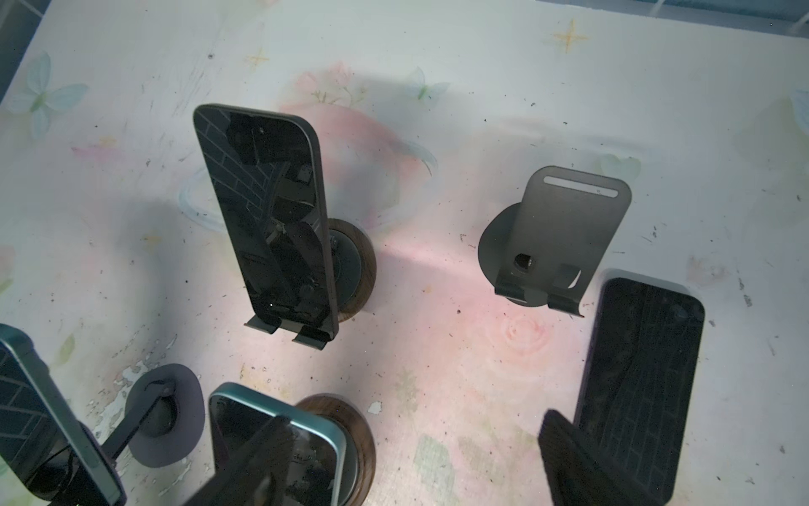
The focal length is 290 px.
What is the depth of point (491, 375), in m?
0.240
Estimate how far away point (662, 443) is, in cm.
21.2
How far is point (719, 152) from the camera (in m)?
0.249
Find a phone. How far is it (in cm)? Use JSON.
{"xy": [259, 148], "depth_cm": 15.1}
